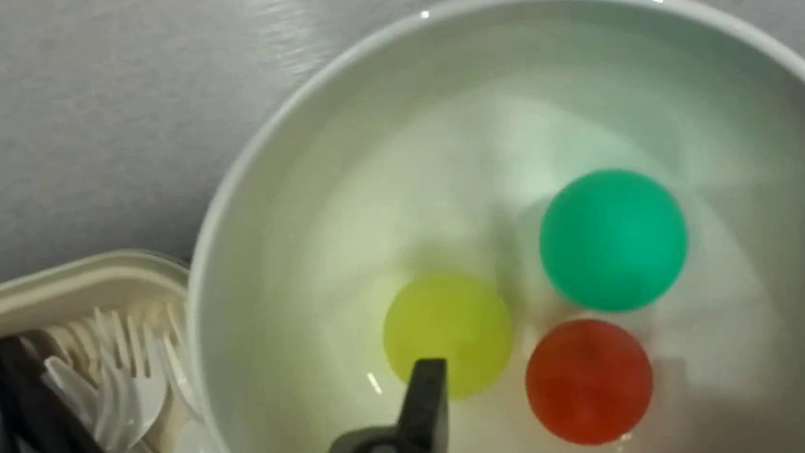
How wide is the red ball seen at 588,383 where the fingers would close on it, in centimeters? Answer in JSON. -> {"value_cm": 3.8}
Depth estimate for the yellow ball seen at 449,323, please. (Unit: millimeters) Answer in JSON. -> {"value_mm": 204}
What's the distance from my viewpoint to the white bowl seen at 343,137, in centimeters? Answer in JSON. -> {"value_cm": 17.7}
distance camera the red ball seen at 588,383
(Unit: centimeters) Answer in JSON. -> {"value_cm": 20.5}
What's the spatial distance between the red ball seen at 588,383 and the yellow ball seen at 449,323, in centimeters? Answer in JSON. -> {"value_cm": 4.4}
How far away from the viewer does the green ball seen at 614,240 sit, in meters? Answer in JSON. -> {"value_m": 0.193}
